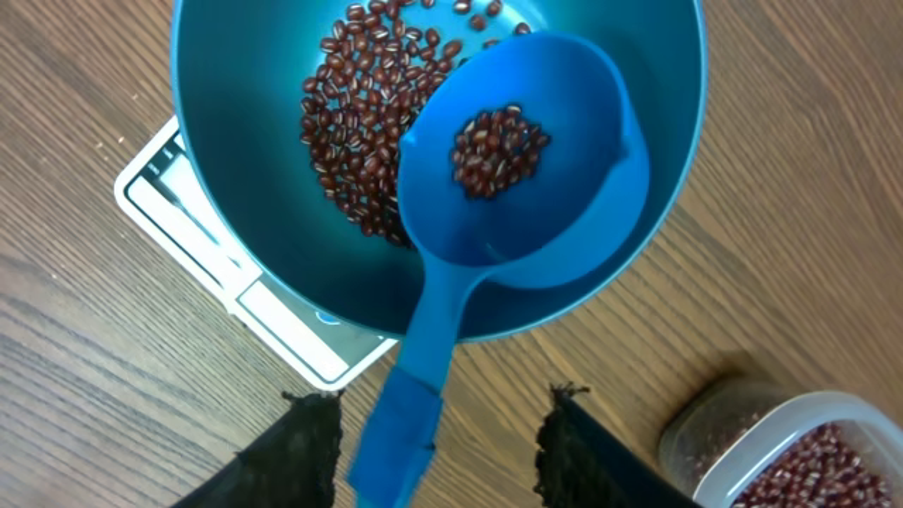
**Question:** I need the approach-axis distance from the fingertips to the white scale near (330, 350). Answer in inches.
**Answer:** 4.9 in

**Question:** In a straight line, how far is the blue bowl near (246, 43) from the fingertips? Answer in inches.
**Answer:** 5.9 in

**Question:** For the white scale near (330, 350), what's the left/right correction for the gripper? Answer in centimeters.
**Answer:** Left: 6.2 cm

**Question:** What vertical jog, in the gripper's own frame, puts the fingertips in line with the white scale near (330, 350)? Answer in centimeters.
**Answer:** Down: 7.6 cm

